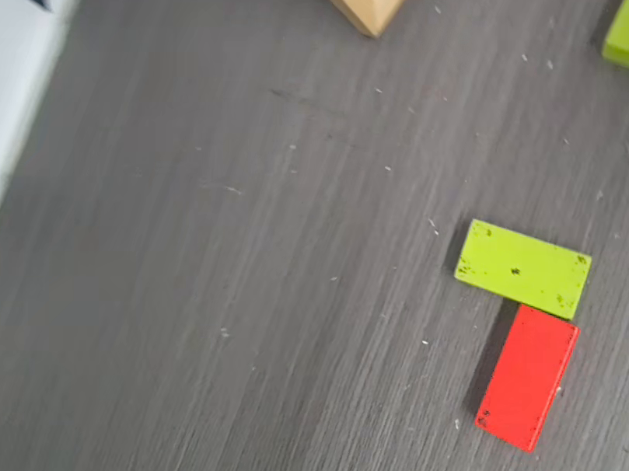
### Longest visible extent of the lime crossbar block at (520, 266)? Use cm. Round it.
~6 cm

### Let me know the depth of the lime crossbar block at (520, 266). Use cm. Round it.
~25 cm

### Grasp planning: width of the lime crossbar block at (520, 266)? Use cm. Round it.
~3 cm

